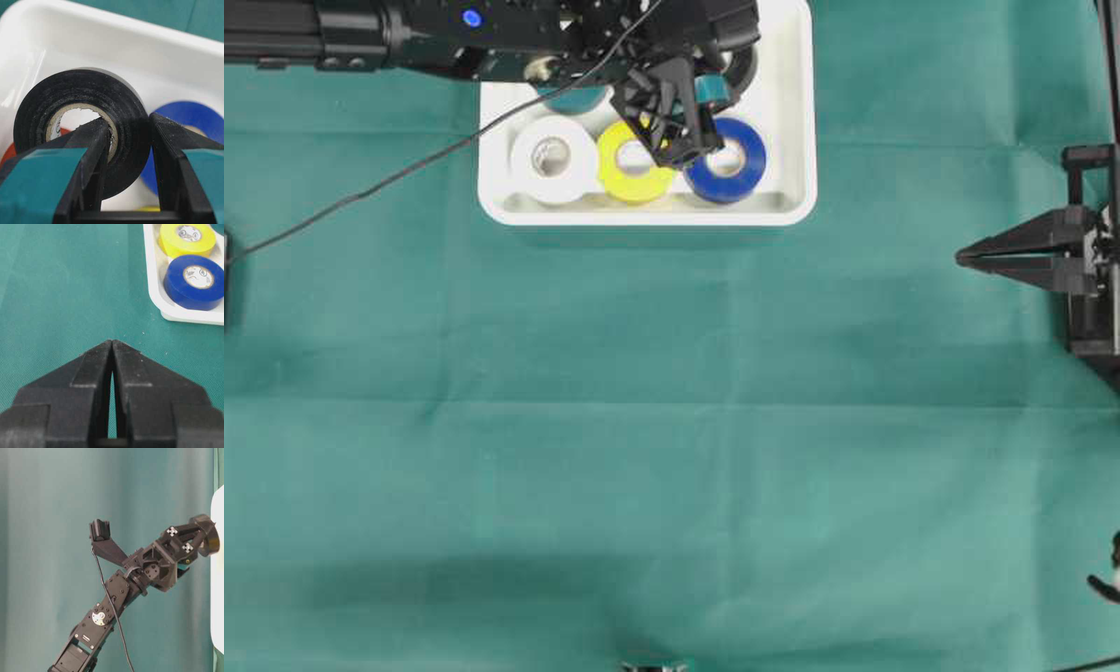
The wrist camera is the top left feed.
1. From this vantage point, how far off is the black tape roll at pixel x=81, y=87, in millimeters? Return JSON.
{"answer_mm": 147}
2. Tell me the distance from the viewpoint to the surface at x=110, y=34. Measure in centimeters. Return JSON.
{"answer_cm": 20.8}
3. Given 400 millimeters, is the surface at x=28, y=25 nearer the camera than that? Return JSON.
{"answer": true}
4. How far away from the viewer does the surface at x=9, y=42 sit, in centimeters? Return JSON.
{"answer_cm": 20.8}
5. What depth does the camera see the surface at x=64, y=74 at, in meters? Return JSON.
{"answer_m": 0.146}
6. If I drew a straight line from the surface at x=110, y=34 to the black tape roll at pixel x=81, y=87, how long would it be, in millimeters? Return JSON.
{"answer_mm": 75}
